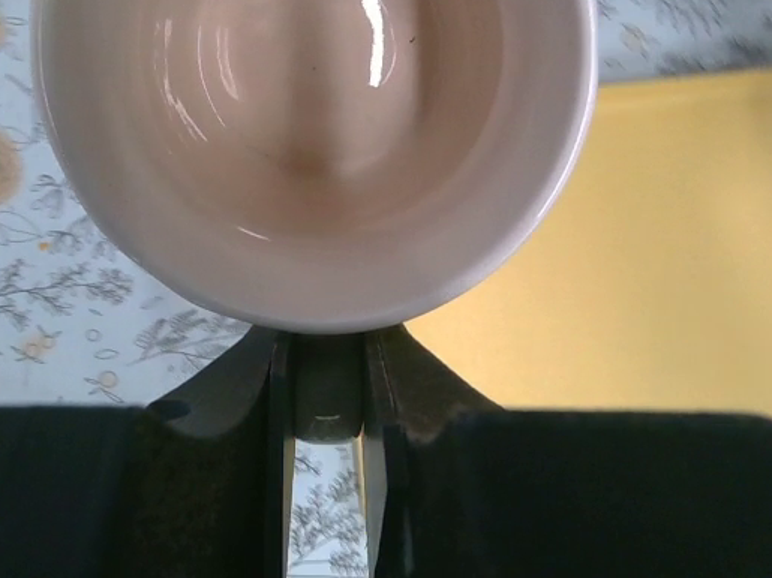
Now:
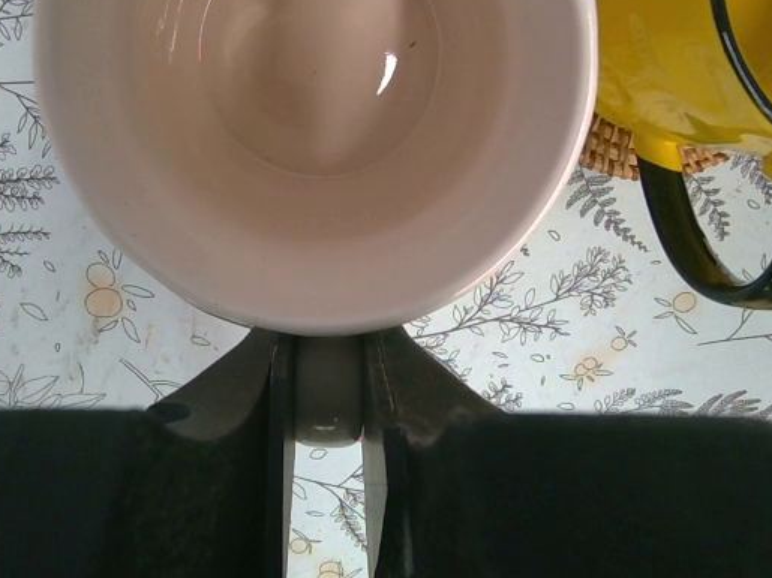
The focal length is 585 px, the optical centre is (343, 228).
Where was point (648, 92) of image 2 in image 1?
out of view
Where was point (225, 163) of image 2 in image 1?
moved
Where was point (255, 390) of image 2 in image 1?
on the gripper
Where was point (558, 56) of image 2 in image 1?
moved
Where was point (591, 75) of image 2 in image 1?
moved
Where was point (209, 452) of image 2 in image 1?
on the gripper
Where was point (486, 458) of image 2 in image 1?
on the gripper
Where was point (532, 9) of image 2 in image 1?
moved
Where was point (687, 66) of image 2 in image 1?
out of view
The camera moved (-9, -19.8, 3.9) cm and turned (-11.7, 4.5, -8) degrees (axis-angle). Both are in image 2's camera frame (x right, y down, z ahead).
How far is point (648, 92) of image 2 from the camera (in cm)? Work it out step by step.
Match in image 1: out of view, so can't triangulate
Depth by eye ≈ 13.4 cm
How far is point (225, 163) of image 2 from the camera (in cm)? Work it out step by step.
Match in image 1: it moved, so can't triangulate
Depth by eye ≈ 11.8 cm
